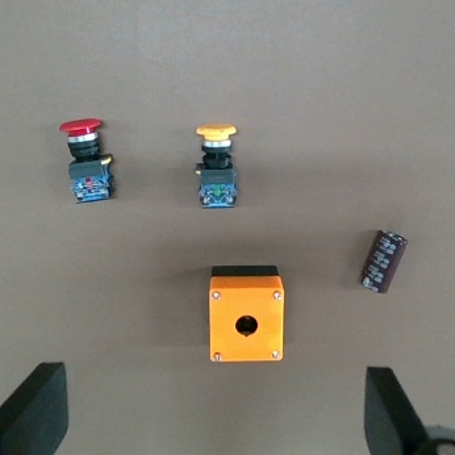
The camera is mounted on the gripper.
**In the left-right direction, how far is the orange box seen at (247, 314) from the fingers? (Unit: cm)**
0.7 centimetres right

**In the approach direction, what's the distance between the fingertips and the orange box seen at (247, 314)? (Unit: cm)**
32.6 centimetres

